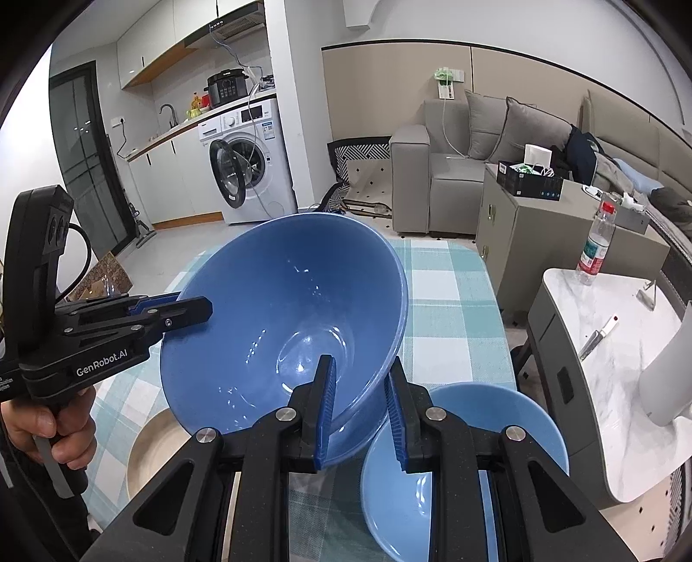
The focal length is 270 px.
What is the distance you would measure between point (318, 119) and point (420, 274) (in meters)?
1.560

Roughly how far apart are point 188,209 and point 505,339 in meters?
2.416

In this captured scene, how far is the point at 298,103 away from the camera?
1.156 meters

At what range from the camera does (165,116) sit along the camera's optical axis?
5.343 ft

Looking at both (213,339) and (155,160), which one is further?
(155,160)

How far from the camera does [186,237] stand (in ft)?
5.865

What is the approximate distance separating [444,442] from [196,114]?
226.1cm

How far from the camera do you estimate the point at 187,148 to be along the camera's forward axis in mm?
1432

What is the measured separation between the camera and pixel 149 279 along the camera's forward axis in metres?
1.417

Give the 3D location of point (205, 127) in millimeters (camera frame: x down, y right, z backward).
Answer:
(-1120, -991, -1240)

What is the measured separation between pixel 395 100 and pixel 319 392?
1.967 m

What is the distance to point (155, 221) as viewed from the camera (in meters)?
2.025

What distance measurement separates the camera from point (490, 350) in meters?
0.321

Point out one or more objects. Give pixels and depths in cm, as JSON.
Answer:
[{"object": "checked tabletop", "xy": [450, 303], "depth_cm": 39.4}, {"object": "smaller blue bowl", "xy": [400, 501], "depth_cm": 17.7}]

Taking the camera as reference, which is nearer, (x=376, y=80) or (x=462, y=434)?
(x=462, y=434)

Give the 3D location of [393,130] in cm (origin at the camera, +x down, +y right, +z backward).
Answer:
(-120.5, 25.3, -160.8)

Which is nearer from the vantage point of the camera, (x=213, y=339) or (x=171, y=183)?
(x=213, y=339)

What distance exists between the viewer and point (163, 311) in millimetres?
138
